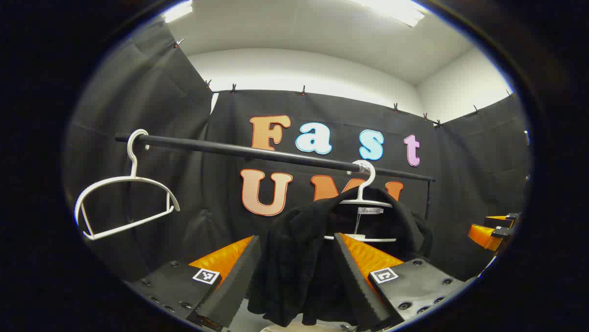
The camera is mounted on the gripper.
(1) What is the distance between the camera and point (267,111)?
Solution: The camera is 41.8 in from point (267,111).
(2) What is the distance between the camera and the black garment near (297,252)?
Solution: Roughly 11.3 in from the viewpoint.
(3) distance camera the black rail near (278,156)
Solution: Estimated at 9.7 in.
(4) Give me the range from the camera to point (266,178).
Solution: The camera is 36.8 in from point (266,178).
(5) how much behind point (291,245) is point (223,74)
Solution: Depth difference is 35.3 in.
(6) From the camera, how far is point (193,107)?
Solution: Depth: 34.2 in.
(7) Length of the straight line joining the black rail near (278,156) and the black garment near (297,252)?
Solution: Straight line: 9.2 in.
